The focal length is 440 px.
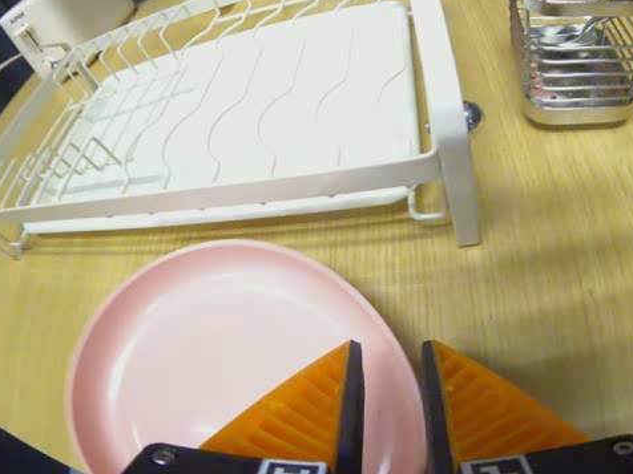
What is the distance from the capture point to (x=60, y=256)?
1.031 feet

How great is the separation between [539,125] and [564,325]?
134 millimetres

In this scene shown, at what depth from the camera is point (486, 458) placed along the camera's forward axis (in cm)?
8.1

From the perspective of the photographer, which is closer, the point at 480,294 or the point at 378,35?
the point at 480,294

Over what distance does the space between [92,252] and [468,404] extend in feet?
0.944

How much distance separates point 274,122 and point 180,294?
0.492 feet

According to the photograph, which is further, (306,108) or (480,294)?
(306,108)

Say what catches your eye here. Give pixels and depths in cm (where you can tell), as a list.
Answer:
- metal wire basket [579, 35]
- white dish rack [266, 102]: 31.2 cm
- pink plate [198, 367]: 21.3 cm
- white box-shaped holder [65, 11]: 45.7 cm

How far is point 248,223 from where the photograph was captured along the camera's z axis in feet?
0.852

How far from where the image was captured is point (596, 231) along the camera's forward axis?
0.184 m

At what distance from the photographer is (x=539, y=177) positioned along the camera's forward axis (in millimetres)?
208

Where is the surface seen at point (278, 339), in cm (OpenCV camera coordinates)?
(-1.9, 5.7, 20.6)

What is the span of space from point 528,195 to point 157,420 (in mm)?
240

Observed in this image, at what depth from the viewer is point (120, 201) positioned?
0.694ft

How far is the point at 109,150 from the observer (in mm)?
359

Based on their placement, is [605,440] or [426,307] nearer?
[605,440]

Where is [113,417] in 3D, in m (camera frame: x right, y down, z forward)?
(-0.118, 0.121, 0.209)

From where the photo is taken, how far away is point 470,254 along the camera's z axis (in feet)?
0.670
